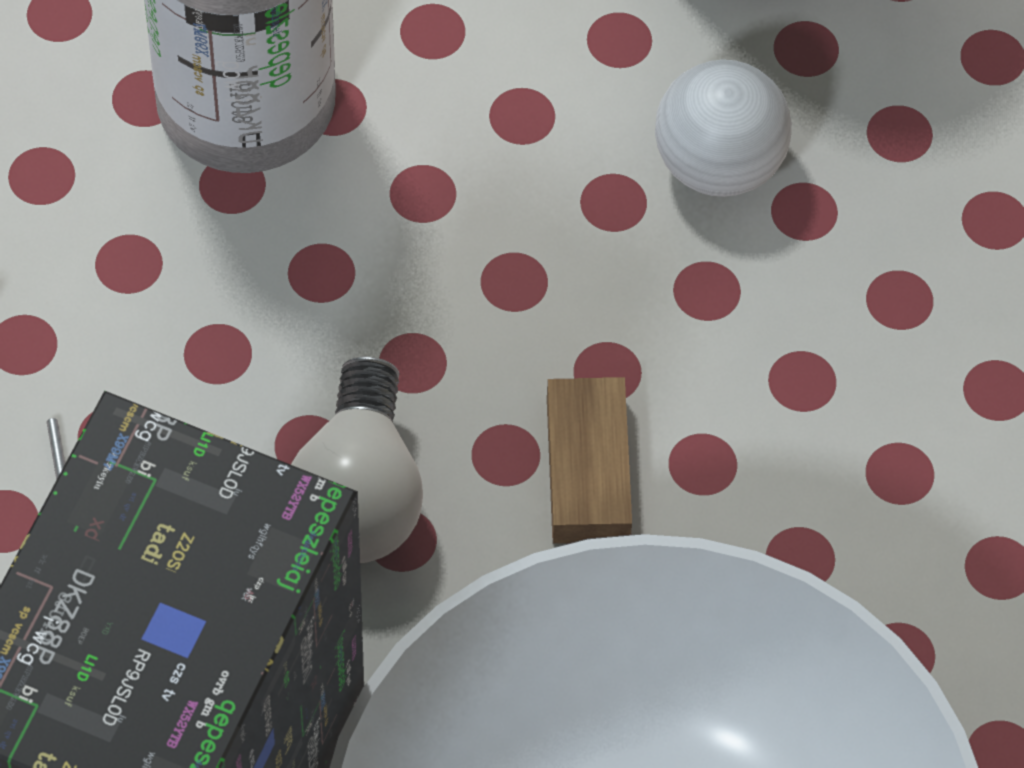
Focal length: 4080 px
> How far is the block seen at (588,459) from where the picture was taken? Roughly is fine.
1148 mm
> distance from camera to the surface at (682,582)? Roughly is fine.
1096 mm
> How far off is the ball seen at (723,128) from whoever took this picture? Roughly is fine.
1169 mm
> Say how far the ball seen at (723,128) is from the block seen at (588,459). Roughly is fine.
104 mm
